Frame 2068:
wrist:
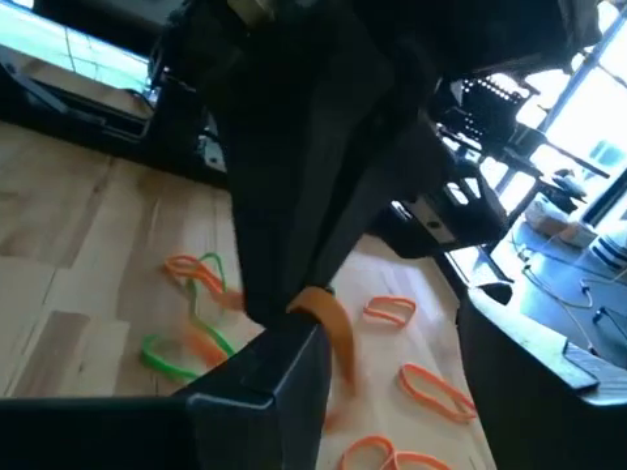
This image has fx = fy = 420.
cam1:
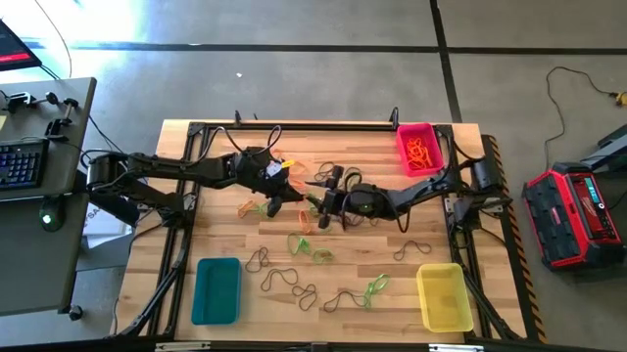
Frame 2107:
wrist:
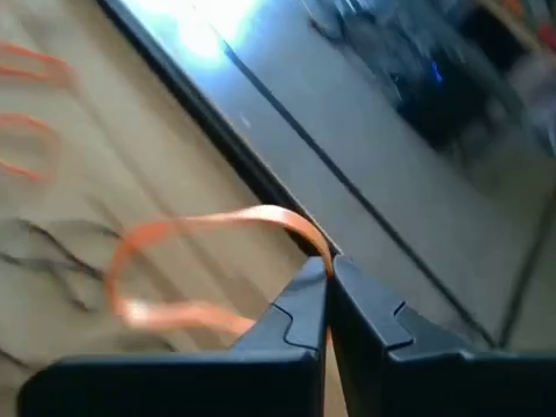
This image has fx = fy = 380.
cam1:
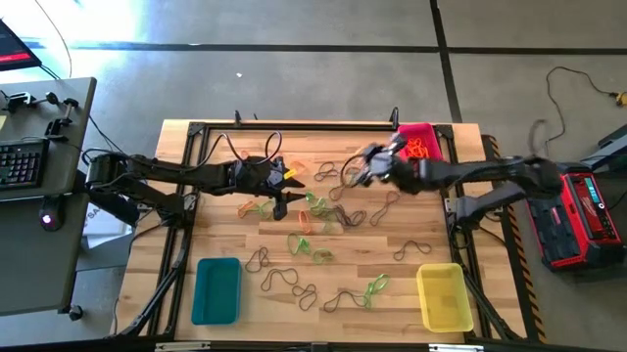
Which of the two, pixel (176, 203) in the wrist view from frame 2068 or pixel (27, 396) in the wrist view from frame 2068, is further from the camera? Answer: It's pixel (176, 203) in the wrist view from frame 2068.
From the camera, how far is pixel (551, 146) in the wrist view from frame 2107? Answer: The depth is 298.7 cm.
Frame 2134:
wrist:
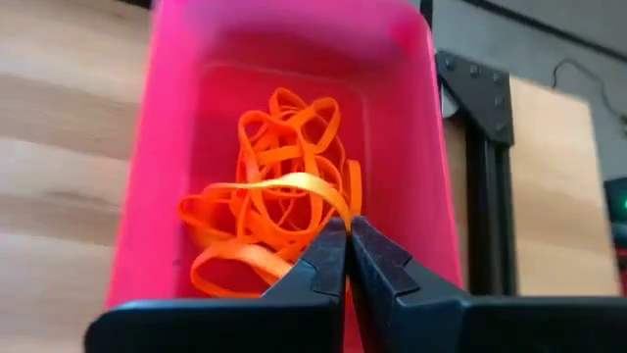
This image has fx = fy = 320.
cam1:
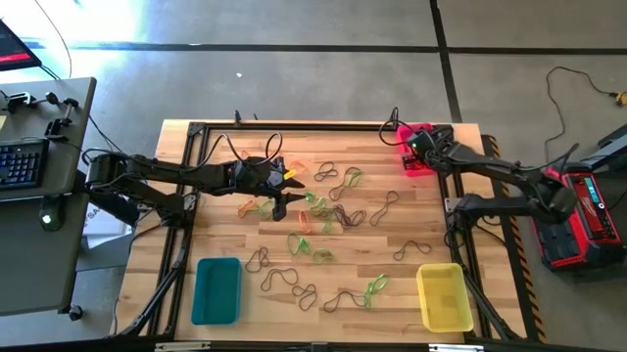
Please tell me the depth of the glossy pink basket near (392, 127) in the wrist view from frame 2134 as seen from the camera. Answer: The camera is 18.7 cm from the glossy pink basket near (392, 127) in the wrist view from frame 2134.
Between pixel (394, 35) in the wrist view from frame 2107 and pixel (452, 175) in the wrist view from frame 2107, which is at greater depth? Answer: Pixel (394, 35) in the wrist view from frame 2107.
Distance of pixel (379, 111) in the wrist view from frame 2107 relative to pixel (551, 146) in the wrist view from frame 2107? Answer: Best guess: 164.0 cm.
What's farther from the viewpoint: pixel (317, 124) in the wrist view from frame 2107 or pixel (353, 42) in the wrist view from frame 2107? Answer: Probably pixel (353, 42) in the wrist view from frame 2107.
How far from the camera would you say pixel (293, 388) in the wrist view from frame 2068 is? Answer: Depth: 6.5 cm.
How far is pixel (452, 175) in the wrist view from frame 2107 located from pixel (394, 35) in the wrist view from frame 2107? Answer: Estimated: 124.5 cm.
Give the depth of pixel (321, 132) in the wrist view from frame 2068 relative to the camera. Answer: Its depth is about 11.3 cm.
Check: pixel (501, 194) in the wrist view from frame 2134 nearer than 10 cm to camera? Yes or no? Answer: no
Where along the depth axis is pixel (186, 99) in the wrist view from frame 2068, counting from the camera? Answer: It's 44.3 cm away.
